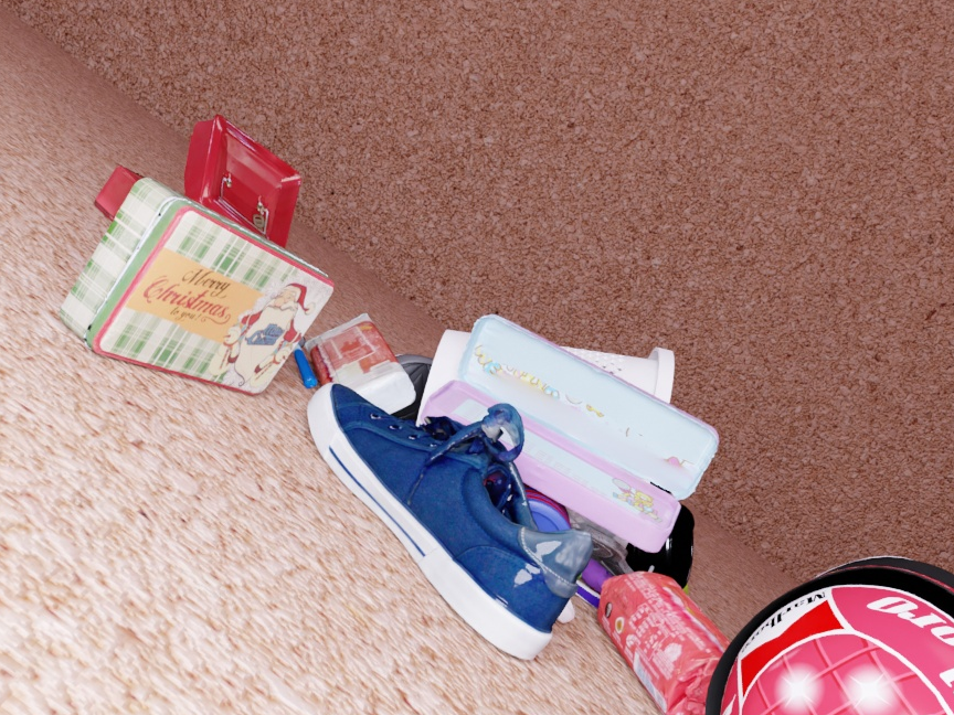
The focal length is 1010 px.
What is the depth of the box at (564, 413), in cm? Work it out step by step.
Edges: (445, 332), (699, 482)
Actual size ≈ 23.2 cm
Size in the image = sqrt((699 - 445)^2 + (482 - 332)^2) = 295 px
Distance = focal length * actual size / size in the image = 1010 * 23.2 / 295 = 79.4 cm
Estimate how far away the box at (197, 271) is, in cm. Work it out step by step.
Edges: (94, 249), (290, 355)
Actual size ≈ 15.8 cm
Size in the image = sqrt((290 - 94)^2 + (355 - 249)^2) = 223 px
Distance = focal length * actual size / size in the image = 1010 * 15.8 / 223 = 71.6 cm
